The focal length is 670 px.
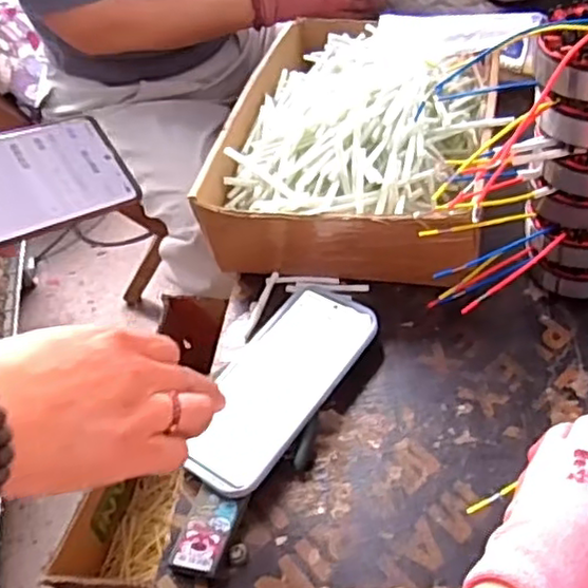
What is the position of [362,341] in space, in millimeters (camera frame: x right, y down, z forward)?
(56, 36, 523)

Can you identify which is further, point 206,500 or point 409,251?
point 409,251

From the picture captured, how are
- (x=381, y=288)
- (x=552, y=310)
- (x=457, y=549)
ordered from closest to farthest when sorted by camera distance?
(x=457, y=549) < (x=552, y=310) < (x=381, y=288)

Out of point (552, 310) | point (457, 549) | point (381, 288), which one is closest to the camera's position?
point (457, 549)

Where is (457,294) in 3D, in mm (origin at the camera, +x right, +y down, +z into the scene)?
(136, 0, 535)

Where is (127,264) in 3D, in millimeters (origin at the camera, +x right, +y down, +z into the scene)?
(-338, -70, 1520)

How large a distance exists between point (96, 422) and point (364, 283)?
29.1 centimetres

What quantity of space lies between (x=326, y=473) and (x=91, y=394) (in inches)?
7.58

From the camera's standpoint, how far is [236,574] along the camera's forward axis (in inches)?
18.19

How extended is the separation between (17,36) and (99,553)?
0.750 meters

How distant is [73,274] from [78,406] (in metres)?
1.208

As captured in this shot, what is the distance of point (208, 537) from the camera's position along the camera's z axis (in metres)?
0.467

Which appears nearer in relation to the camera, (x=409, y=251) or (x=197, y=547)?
(x=197, y=547)

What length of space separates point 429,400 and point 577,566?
0.645ft

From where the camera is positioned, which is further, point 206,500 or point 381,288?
point 381,288

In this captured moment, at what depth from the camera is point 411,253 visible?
1.753 ft

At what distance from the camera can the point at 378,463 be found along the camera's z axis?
0.482 m

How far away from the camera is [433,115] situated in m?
0.585

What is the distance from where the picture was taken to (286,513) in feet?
1.562

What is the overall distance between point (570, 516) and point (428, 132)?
355mm

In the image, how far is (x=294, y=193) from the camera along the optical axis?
0.575 m

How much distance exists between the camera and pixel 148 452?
37.4cm

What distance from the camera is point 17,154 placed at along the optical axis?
47.5cm
